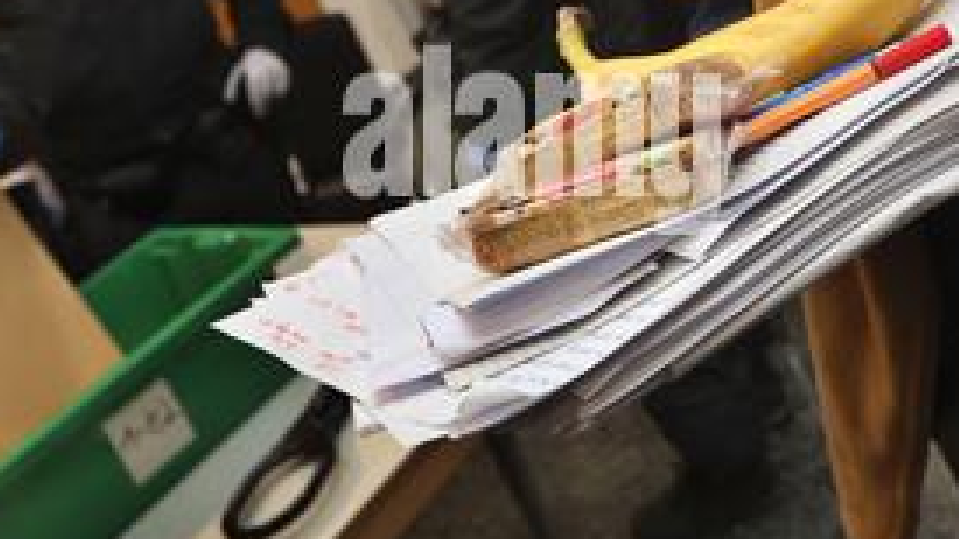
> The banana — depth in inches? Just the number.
19.8
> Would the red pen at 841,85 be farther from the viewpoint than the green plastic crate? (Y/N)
N.
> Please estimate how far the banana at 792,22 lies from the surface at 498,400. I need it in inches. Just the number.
7.3
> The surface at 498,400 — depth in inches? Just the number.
17.1
